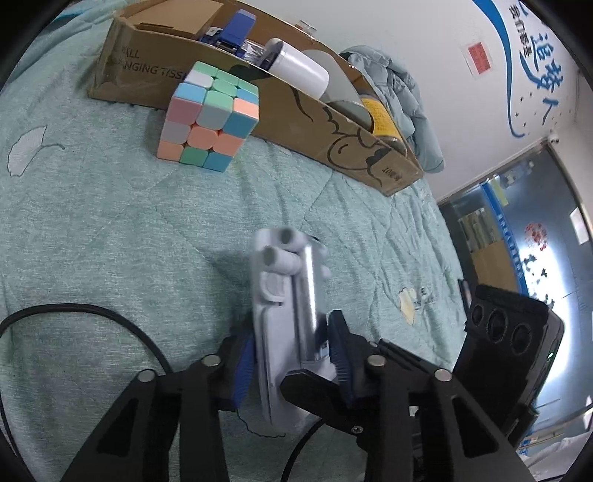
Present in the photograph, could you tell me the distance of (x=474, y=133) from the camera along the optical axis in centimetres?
120.6

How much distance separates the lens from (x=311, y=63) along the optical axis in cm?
15.5

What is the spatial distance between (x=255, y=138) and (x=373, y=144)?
13.6 cm

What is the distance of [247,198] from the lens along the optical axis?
0.172 m

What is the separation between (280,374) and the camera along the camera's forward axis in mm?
105

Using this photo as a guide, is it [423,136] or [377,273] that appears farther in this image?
[423,136]

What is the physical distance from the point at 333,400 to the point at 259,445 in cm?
6.3

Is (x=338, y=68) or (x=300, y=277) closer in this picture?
(x=300, y=277)

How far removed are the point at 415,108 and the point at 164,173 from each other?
0.731 meters

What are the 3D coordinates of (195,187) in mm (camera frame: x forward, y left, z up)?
(146, 71, 50)

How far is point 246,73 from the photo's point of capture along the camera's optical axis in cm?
13.5

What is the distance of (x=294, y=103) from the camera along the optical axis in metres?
0.174

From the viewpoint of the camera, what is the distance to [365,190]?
0.308 meters

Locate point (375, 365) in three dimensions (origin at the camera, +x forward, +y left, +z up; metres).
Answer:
(0.077, -0.030, -0.041)

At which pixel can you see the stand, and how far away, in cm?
(289,308), 11.8 cm

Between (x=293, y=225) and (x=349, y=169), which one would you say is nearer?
(x=293, y=225)

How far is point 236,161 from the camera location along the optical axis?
18.0 cm
